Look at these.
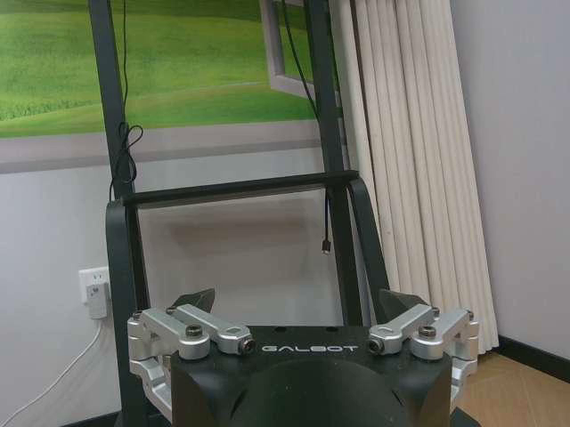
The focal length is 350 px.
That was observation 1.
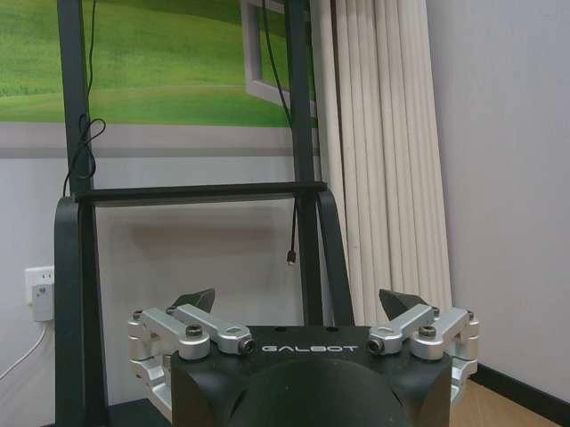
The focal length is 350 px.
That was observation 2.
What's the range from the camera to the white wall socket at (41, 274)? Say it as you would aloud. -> eighty-one centimetres
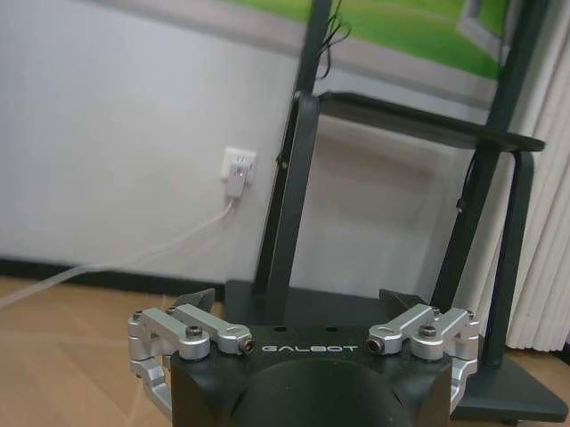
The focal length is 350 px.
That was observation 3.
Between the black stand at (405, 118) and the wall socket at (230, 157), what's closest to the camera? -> the black stand
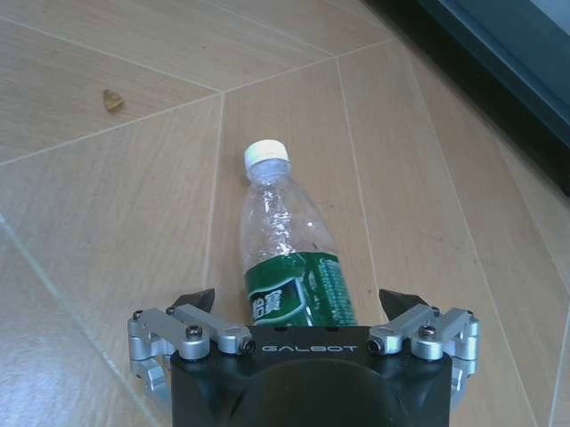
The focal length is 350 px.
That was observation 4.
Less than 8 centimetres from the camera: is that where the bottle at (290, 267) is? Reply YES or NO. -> NO
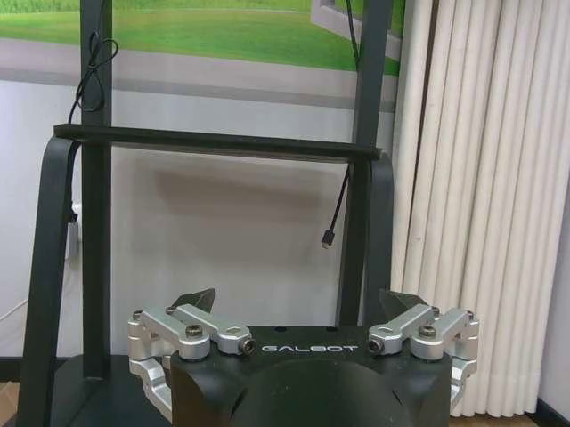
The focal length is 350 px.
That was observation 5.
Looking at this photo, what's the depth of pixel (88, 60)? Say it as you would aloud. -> sixty-two centimetres
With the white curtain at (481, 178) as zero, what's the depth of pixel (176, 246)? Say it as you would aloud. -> eleven centimetres
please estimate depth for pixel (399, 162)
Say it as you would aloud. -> seventy-two centimetres
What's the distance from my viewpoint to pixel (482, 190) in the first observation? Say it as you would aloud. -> one hundred four centimetres
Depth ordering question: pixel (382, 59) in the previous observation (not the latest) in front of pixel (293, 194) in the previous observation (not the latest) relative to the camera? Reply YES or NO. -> NO
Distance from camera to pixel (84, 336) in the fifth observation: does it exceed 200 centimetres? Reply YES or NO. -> NO
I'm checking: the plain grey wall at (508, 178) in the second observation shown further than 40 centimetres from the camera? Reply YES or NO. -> YES
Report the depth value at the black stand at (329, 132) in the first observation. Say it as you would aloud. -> ninety-one centimetres
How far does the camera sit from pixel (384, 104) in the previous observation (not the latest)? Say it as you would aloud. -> forty-four centimetres
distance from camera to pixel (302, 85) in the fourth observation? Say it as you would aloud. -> thirty-eight centimetres
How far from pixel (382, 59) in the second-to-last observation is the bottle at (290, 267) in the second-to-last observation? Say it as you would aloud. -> forty-two centimetres
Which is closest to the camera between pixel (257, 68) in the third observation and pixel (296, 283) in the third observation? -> pixel (257, 68) in the third observation
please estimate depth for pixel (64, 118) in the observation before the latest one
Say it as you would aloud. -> twenty-four centimetres
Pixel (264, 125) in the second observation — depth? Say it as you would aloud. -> one hundred one centimetres
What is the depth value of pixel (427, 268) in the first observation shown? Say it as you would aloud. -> ninety-eight centimetres
